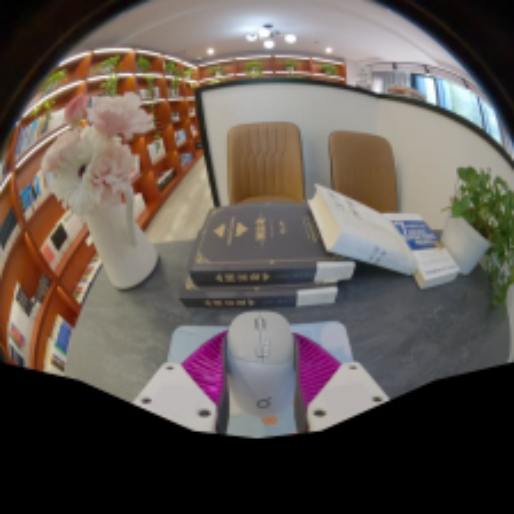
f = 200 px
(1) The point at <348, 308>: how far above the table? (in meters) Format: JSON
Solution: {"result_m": 0.000}
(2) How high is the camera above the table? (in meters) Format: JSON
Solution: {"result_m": 0.264}
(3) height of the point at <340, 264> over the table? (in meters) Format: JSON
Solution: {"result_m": 0.062}
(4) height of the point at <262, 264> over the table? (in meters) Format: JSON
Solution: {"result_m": 0.065}
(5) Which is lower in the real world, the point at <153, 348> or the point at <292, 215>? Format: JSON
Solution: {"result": "point at <153, 348>"}
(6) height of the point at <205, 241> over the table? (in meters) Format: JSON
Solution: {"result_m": 0.068}
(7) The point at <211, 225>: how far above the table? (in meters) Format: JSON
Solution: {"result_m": 0.070}
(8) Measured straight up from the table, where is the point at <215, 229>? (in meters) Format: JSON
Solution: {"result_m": 0.069}
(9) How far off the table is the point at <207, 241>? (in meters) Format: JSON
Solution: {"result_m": 0.068}
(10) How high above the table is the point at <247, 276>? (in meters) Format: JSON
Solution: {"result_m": 0.052}
